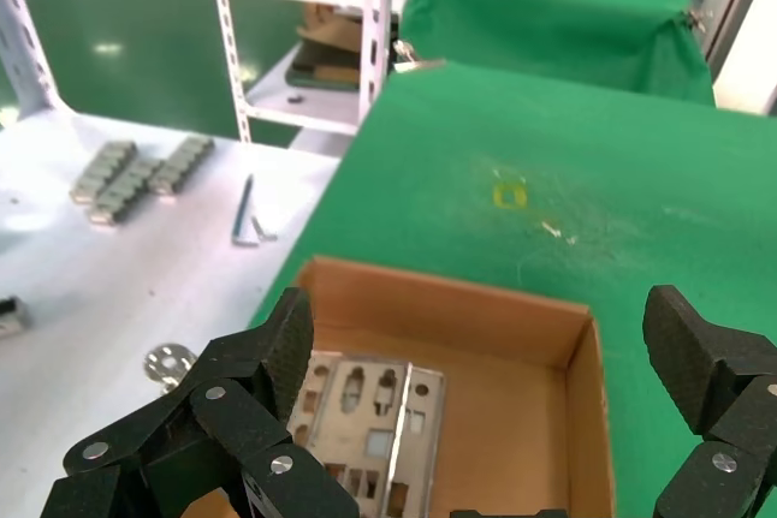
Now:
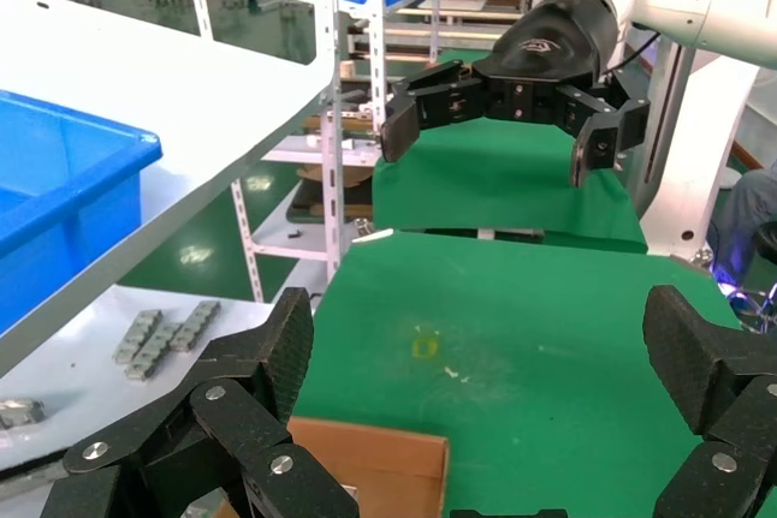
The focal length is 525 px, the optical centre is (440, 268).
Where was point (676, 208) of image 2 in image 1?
[734, 102]
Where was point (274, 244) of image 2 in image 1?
[271, 107]
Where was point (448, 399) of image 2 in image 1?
[554, 263]
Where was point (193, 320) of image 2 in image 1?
[178, 157]
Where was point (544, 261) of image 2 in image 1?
[645, 111]
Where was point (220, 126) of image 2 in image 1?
out of view
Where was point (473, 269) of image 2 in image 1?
[557, 112]
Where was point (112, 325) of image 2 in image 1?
[67, 155]
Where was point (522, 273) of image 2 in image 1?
[621, 122]
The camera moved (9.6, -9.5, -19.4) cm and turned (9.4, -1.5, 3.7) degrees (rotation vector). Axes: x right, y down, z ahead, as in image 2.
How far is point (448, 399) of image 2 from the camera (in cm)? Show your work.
In image 1: (554, 263)
Lens distortion: small
Without the rotation = (554, 263) rotated by (-9.4, 1.5, -3.7) degrees = (572, 342)
Shift in x = 572 - 448 = 124 px
Pixels from centre = 572 - 440 = 132 px
Depth = (focal length * move right - pixels from centre * move ahead) / shift = (525 * 9.6 - 132 * (-19.4)) / 124 = (5040 - (-2560.8)) / 124 = 7600.8 / 124 = 61.3 cm
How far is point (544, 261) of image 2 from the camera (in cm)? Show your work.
In image 1: (645, 111)
Lens distortion: small
Without the rotation = (645, 111) rotated by (-9.4, 1.5, -3.7) degrees = (646, 187)
Shift in x = 646 - 544 = 102 px
Pixels from centre = 646 - 440 = 206 px
Depth = (focal length * move right - pixels from centre * move ahead) / shift = (525 * 9.6 - 206 * (-19.4)) / 102 = (5040 - (-3996.4)) / 102 = 9036.4 / 102 = 88.6 cm
